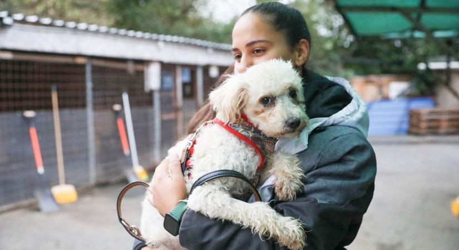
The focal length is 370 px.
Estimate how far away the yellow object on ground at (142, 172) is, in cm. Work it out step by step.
Edges: (138, 164), (147, 181)
Actual size ≈ 35.3 cm
Apparent size = √((147 - 138)² + (181 - 164)²) = 19 px
Depth = focal length · actual size / apparent size = 370 · 35.3 / 19 = 687.4 cm
